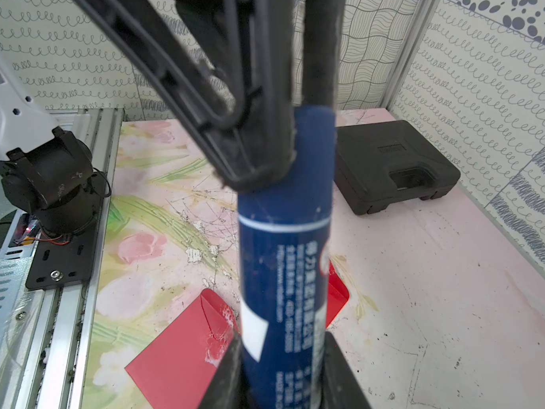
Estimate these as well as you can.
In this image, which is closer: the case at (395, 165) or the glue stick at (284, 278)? The glue stick.
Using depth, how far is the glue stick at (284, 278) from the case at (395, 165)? 19.7 inches.
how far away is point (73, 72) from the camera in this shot 21.4 inches.
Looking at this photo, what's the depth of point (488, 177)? 22.2 inches.
